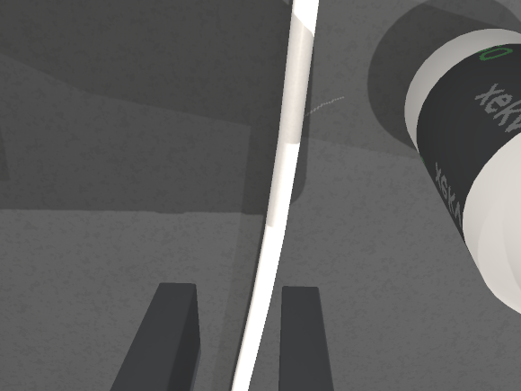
(1) Distance from the end of the fingers to the point at x=128, y=219, please.
A: 4 inches B: 3 inches C: 5 inches
Solution: B: 3 inches
(2) How much up or down, in end-effector terms, separates the jaws' aim from the point at x=438, y=49?
A: 2 inches up B: 2 inches down
Solution: A: 2 inches up
(3) What is the bottle at pixel x=505, y=164's position relative to the fingertips, in the tool frame?
A: 2 inches right, 2 inches down and 0 inches back B: 2 inches right, 2 inches up and 0 inches back C: 2 inches left, 2 inches up and 0 inches back D: 2 inches left, 2 inches down and 0 inches back
Solution: B: 2 inches right, 2 inches up and 0 inches back
(4) From the tips of the fingers, how far forward along the approach axis is the point at x=438, y=49?
A: 3 inches B: 2 inches
Solution: B: 2 inches
(5) Moving forward 4 inches along where it's aimed, does the hand stay short of the point at x=122, y=279?
A: No B: Yes
Solution: A: No
(6) Which direction, left or right, aligns the end effector with the point at x=438, y=49?
A: left B: right
Solution: B: right
